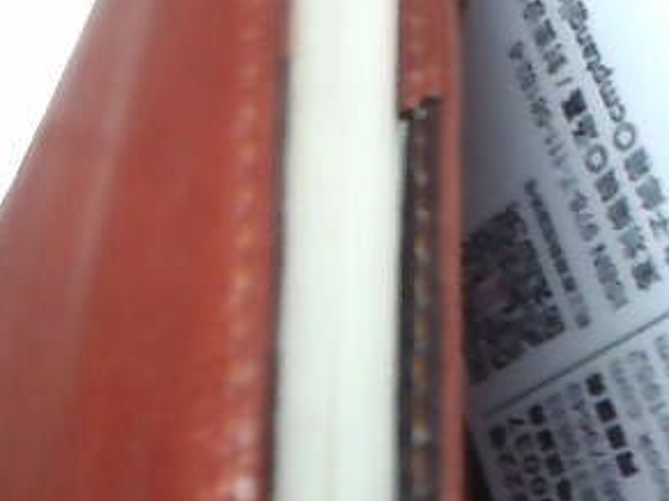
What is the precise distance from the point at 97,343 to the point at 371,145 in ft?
0.160

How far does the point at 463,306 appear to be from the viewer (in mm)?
134

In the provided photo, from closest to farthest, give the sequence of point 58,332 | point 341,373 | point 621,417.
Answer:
point 341,373 → point 621,417 → point 58,332

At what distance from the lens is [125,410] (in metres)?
0.110

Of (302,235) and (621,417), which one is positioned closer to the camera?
(302,235)

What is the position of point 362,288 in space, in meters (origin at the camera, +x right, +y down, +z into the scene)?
(0.002, 0.003, 0.092)

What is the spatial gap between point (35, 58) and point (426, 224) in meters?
0.305

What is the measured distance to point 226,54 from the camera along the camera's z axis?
0.103 meters

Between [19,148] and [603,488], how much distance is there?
1.028 ft

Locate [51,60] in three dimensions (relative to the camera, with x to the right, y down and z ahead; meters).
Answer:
(-0.098, -0.066, 0.355)

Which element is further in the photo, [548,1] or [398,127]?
[548,1]

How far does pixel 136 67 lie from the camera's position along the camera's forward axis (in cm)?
13.6

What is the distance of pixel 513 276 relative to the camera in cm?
12.8

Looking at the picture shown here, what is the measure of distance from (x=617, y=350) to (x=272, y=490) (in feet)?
0.155

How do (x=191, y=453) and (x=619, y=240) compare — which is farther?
(x=619, y=240)

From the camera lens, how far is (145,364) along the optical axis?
0.351ft

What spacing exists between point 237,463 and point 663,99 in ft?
0.193

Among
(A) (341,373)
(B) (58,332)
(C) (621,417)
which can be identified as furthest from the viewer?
(B) (58,332)

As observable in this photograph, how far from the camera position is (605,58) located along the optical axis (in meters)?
0.118

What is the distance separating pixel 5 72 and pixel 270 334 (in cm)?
34.8

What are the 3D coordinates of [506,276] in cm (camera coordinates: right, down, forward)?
(2.0, 0.3, 12.9)

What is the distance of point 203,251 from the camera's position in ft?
0.323

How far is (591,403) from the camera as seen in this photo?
0.386ft
